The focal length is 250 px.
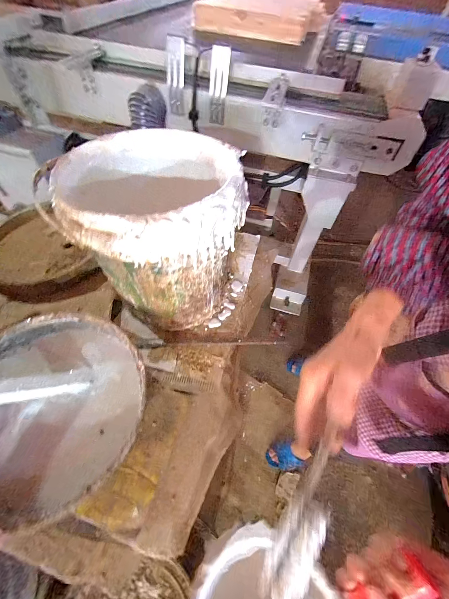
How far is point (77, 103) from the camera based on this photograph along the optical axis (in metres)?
0.860

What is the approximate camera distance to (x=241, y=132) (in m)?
0.795

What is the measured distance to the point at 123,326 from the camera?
489 millimetres

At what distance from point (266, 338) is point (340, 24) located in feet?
5.668

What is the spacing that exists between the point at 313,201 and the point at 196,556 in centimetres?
106.6

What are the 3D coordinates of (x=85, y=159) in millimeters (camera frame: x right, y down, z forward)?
(-218, -219, 385)

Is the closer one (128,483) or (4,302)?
(128,483)

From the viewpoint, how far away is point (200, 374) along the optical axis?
43.8cm

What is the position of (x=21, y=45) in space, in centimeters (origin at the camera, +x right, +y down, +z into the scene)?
(-66.6, -83.1, 80.3)

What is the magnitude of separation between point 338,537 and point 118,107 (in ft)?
5.445

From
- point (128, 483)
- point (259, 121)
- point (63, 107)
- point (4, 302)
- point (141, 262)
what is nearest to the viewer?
point (141, 262)

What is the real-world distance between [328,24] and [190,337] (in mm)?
1808

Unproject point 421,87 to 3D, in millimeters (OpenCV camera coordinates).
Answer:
(533, -576, 665)

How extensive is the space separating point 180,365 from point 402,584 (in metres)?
0.366

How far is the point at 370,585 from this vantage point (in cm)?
25.8

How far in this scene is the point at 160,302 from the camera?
413 mm

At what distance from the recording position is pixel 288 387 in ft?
3.596

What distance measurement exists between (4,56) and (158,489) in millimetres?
1299

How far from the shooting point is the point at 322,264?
59.02 inches

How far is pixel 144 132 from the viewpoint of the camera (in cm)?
41.5

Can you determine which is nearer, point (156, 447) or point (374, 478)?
point (156, 447)

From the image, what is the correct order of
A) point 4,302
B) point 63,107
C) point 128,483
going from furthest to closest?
1. point 63,107
2. point 4,302
3. point 128,483

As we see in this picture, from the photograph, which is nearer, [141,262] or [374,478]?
[141,262]
